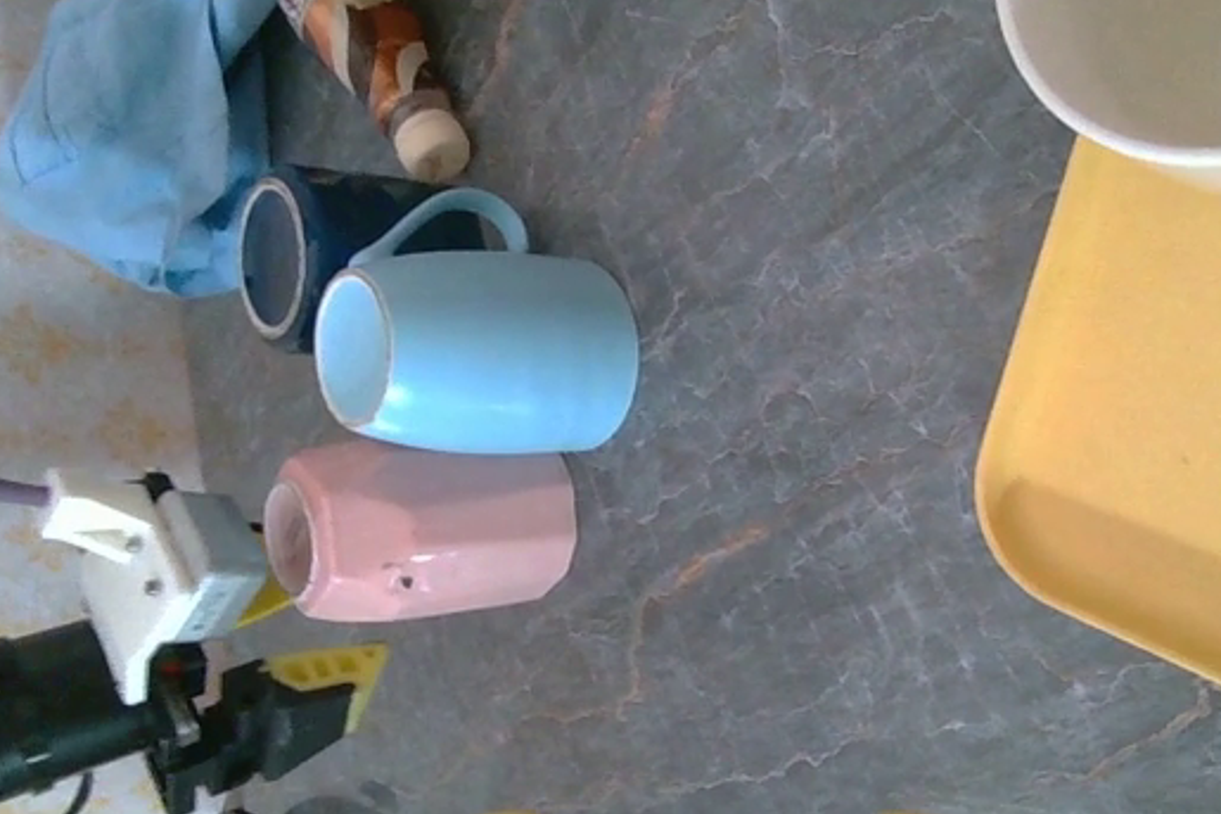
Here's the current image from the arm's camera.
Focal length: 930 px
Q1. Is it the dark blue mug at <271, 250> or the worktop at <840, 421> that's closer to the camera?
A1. worktop

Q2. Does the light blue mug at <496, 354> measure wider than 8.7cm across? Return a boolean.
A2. true

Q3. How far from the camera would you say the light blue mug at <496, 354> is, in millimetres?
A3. 335

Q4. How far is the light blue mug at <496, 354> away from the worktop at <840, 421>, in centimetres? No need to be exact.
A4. 13

